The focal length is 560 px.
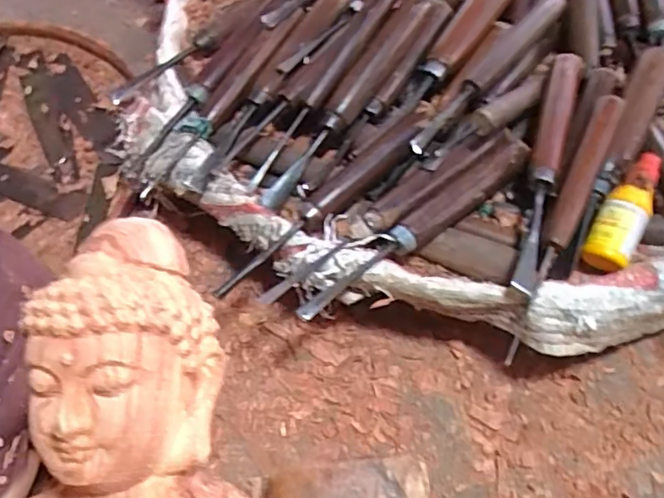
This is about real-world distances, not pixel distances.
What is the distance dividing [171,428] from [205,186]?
196 mm

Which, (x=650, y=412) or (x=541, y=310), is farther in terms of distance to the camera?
(x=650, y=412)

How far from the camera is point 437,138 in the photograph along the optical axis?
0.348 meters

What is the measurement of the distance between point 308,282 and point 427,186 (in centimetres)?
9.2

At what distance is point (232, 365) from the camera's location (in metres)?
0.369

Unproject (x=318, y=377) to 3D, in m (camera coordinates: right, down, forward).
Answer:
(-0.009, 0.082, 0.361)

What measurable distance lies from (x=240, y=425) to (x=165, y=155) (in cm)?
18.2

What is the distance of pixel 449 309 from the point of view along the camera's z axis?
31.8 cm

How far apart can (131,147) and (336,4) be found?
0.577 ft

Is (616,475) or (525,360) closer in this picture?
(616,475)

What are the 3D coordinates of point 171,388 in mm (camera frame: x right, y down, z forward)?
(-55, 48, 194)

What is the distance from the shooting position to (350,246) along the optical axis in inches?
12.70

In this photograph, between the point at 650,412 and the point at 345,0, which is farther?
the point at 345,0

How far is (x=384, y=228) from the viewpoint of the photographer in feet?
1.064

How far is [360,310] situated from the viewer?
37.7 centimetres

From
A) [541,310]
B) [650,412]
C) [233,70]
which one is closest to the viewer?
[541,310]

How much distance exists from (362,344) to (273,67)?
19.5 cm

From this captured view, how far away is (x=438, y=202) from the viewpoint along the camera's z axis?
0.326m

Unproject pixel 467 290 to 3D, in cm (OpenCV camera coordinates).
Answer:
(7.4, 2.3, 30.6)

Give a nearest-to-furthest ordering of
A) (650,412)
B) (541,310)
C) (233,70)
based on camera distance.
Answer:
(541,310), (650,412), (233,70)

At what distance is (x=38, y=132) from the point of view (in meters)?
0.486

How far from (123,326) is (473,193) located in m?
0.221

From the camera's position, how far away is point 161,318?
0.188 meters
